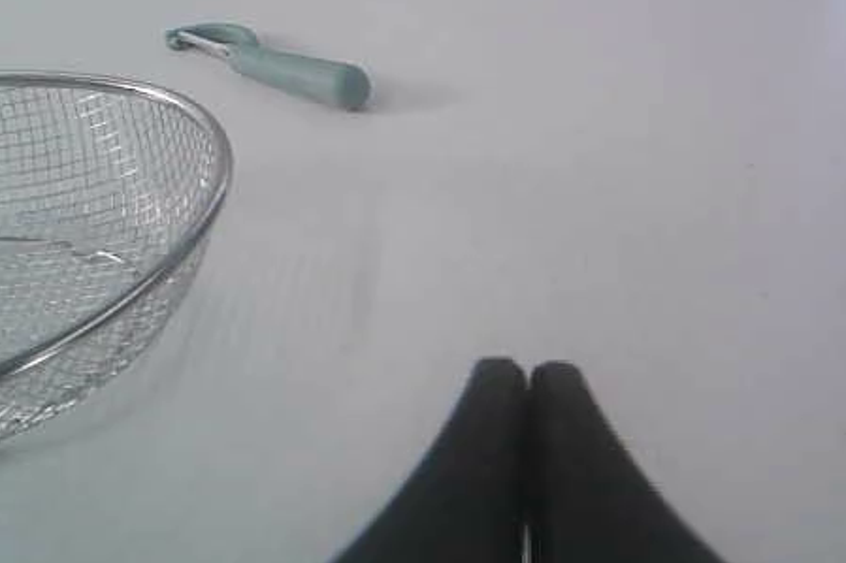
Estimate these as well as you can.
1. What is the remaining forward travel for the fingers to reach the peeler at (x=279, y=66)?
40.9 centimetres
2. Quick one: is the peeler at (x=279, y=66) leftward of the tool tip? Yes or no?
yes
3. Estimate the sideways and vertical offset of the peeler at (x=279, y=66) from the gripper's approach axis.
13.4 centimetres left, 4.6 centimetres down
